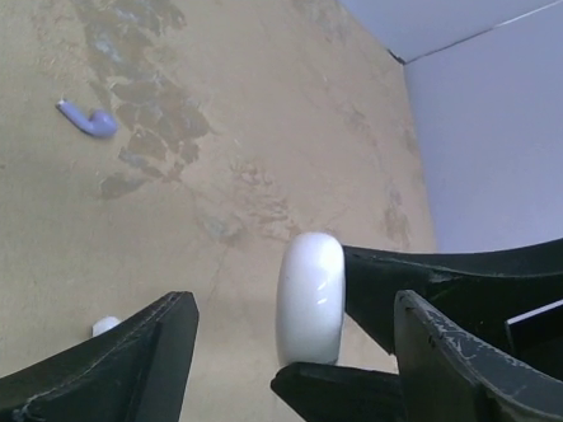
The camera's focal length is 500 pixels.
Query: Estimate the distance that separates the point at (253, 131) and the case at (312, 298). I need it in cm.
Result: Just about 29.3 centimeters.
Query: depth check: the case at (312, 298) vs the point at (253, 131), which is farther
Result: That would be the point at (253, 131).
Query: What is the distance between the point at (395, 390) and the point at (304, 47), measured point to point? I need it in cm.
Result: Just about 46.0 centimeters.
